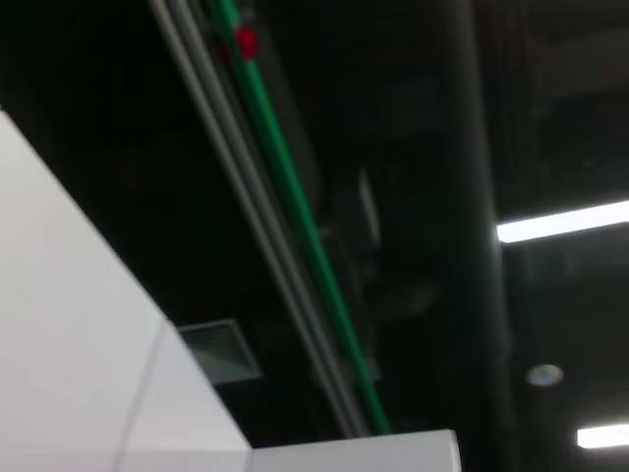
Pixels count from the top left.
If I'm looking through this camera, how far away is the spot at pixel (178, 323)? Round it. 2.9 m
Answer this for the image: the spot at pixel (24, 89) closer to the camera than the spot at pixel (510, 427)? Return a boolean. true
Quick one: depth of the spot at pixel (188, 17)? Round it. 1.9 m
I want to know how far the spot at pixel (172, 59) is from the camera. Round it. 2.0 m
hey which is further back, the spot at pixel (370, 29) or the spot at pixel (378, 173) the spot at pixel (378, 173)
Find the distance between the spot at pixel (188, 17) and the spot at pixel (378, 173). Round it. 1.0 m
